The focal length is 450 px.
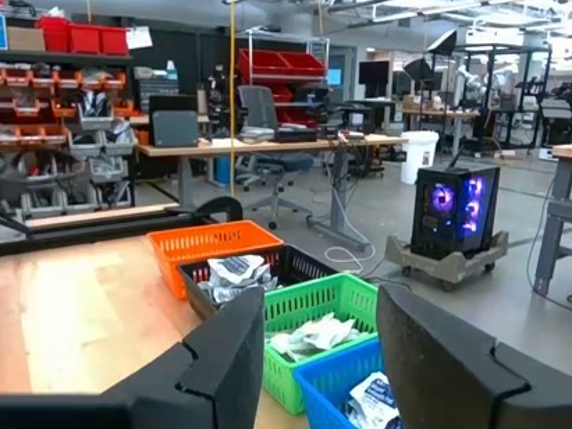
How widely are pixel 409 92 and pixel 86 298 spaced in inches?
189.14

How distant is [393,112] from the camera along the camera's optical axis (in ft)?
15.788

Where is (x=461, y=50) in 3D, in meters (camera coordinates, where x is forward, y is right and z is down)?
(4.841, 1.856, -1.731)

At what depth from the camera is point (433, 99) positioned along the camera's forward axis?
4810 millimetres

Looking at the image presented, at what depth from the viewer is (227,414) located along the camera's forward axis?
0.208 feet

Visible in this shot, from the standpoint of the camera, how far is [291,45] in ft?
15.662

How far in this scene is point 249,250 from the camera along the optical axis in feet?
1.789

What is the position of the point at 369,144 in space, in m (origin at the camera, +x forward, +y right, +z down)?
(2.646, 0.484, -0.407)

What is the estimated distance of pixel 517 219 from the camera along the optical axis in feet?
11.116

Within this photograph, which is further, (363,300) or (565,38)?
(565,38)

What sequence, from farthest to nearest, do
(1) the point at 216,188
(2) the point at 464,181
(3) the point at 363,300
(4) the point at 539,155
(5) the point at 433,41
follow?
(5) the point at 433,41 > (4) the point at 539,155 > (1) the point at 216,188 > (2) the point at 464,181 > (3) the point at 363,300

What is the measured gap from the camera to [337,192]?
9.880 ft

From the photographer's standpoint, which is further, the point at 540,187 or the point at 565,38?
the point at 565,38

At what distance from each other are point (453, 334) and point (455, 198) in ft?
7.621

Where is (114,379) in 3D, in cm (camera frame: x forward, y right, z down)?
(38.5, -14.9, 14.4)

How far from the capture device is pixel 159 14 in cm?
444.1

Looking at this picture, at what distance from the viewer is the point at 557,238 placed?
222.7cm

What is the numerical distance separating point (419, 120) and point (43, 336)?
4.661m

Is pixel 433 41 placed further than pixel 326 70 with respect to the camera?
Yes

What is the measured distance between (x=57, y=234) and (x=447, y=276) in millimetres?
1971

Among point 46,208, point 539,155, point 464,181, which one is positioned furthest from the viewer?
point 539,155

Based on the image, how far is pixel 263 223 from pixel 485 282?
1.428 meters

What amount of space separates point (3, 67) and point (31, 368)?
6.189 ft
